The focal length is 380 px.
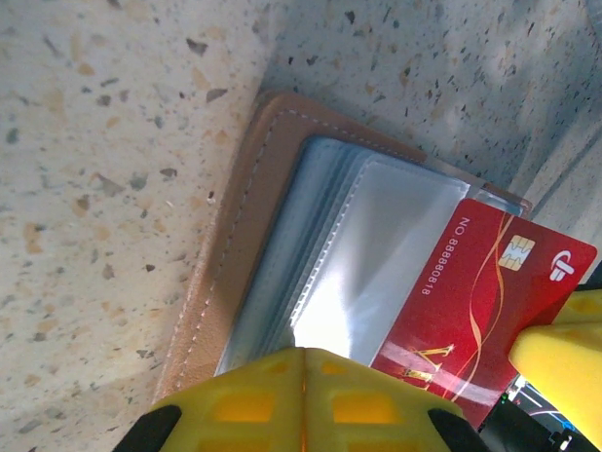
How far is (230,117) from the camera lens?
64mm

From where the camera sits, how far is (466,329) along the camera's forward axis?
12.0 cm

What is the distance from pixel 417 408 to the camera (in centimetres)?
6.2

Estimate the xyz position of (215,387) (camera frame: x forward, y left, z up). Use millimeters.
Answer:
(69, 16, -30)

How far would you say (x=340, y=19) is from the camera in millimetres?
69

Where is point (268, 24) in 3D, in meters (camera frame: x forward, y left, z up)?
(0.061, 0.005, 0.032)

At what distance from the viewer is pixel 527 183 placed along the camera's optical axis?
0.178m

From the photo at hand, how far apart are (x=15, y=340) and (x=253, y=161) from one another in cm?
4.8

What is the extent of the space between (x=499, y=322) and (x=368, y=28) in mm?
99

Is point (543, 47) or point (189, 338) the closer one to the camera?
point (189, 338)

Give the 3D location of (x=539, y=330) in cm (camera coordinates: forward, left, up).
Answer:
(12.3, -7.8, -3.4)

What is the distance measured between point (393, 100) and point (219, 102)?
45mm

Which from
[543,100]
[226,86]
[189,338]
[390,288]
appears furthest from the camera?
[543,100]

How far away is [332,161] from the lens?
0.072 metres

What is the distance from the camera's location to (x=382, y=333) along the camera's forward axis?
0.373ft

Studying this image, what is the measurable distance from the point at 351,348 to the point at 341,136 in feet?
0.198

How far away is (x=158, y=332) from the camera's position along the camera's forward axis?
0.076 m

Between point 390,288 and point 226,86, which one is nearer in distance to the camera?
point 226,86

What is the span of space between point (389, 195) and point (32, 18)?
0.067 m

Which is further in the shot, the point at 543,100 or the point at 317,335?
the point at 543,100

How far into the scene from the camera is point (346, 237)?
0.082m

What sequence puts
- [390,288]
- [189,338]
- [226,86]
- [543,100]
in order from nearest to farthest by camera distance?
[226,86], [189,338], [390,288], [543,100]

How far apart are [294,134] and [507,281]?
85 mm
